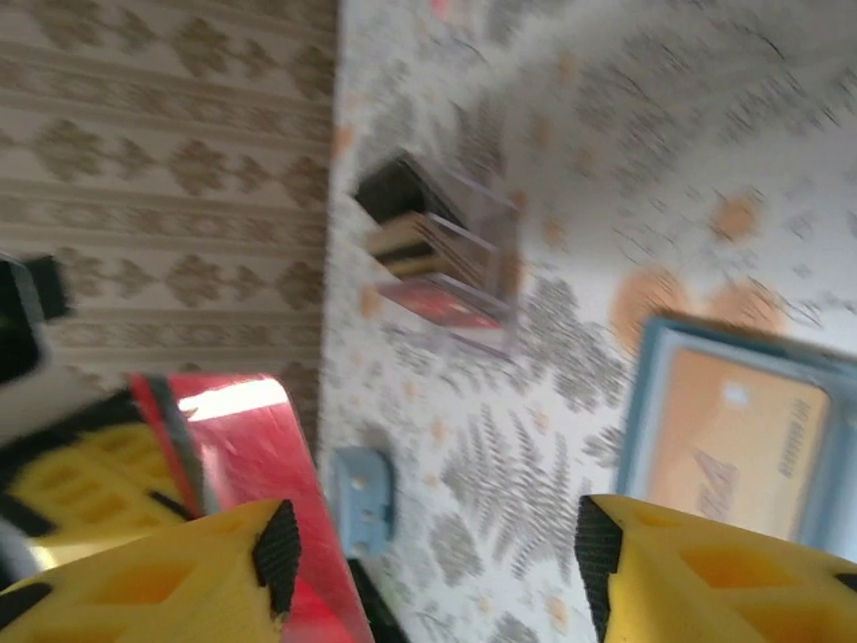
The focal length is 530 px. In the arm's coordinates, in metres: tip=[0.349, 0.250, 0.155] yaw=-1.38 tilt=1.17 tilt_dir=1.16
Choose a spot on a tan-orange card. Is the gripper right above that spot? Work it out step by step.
Tan-orange card: pixel (742, 427)
Spot straight below the gripper: (839, 456)
Error right in the image ≈ -0.028 m
Error up in the image ≈ 0.006 m
Image right, in the arm's axes = (cos(yaw), sin(yaw)) = (cos(-1.38), sin(-1.38)) = (0.190, -0.982)
Image up, in the arm's axes = (-sin(yaw), cos(yaw)) = (0.982, 0.190)
Move = error right × image right + error up × image up = -0.028 × (0.190, -0.982) + 0.006 × (0.982, 0.190) = (0.001, 0.029) m
Goal = tip + move = (0.349, 0.250) + (0.001, 0.029) = (0.350, 0.279) m
Length of the move = √(0.001² + 0.029²) = 0.029 m
Lined up (within 0.02 m)? 0.029 ≥ 0.02, so no
